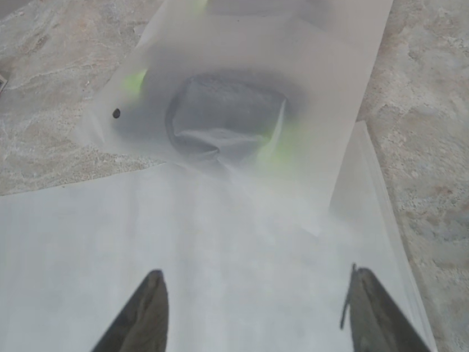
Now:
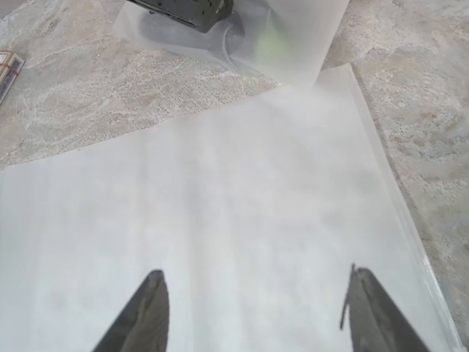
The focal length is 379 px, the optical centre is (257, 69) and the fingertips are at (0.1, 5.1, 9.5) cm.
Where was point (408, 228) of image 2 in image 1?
[418, 323]
